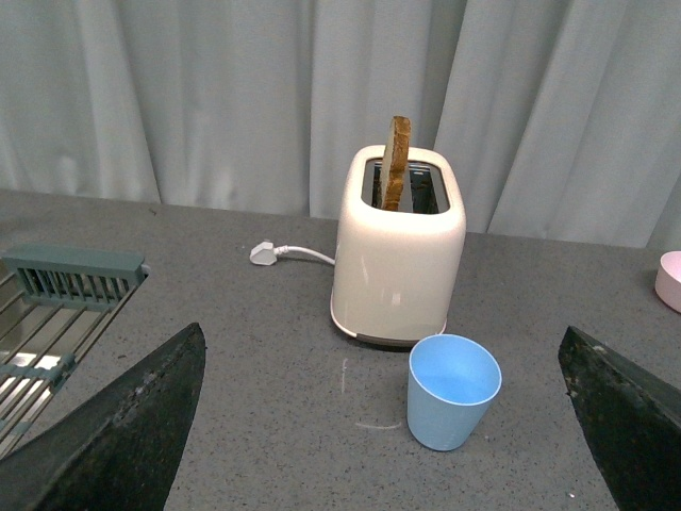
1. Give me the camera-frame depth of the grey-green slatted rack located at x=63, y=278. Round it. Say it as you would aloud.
twenty-four inches
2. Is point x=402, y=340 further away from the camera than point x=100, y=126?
no
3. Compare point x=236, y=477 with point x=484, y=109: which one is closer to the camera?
point x=236, y=477
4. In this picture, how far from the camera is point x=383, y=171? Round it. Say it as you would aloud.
eighteen inches
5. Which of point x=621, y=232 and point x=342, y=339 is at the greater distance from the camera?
point x=621, y=232
